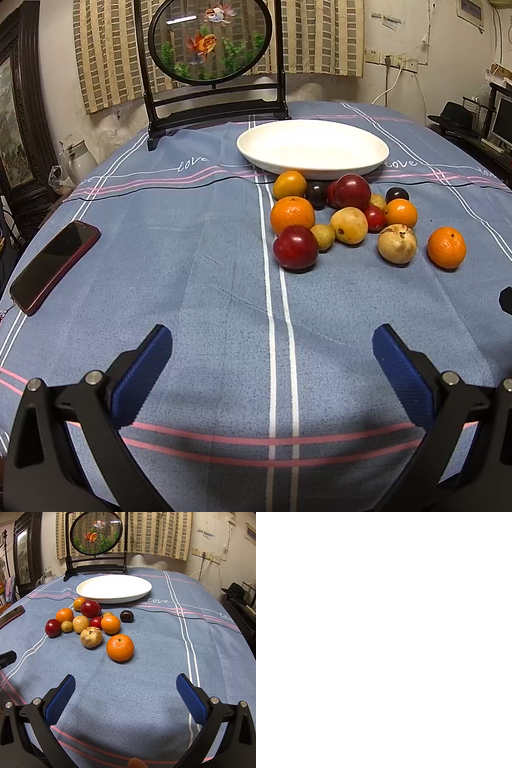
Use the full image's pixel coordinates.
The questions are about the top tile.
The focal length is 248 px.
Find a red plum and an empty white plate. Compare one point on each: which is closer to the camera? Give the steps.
Red plum: at (296, 248), depth ~ 20.2 cm
Empty white plate: at (311, 148), depth ~ 41.1 cm
Comparison: 20.2 < 41.1
Answer: red plum
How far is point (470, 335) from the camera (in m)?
0.152
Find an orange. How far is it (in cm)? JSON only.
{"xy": [446, 247], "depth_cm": 19.7}
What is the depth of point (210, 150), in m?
0.438
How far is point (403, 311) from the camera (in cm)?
17.8
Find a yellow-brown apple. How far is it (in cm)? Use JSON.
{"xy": [397, 243], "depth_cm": 20.4}
